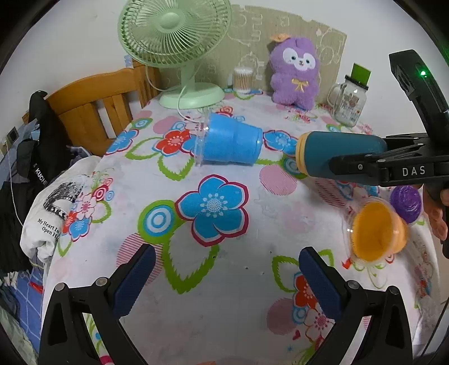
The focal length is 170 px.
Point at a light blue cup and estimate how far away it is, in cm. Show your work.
Location: (230, 145)
Edges: (226, 164), (238, 120)
Size in the image = √((238 − 226)² + (164 − 120)²) = 46 px
True size ≈ 6.0 cm
Distance from the camera = focal length × true size ÷ size in the image = 170 × 6.0 ÷ 46 = 22.2 cm
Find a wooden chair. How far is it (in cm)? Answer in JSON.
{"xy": [86, 122], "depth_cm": 50.0}
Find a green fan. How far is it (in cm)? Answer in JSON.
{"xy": [180, 50], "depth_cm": 22.8}
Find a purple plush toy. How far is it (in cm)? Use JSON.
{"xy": [295, 73], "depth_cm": 32.6}
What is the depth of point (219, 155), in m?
0.210
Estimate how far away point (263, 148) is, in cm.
27.1
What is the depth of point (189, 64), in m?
0.319
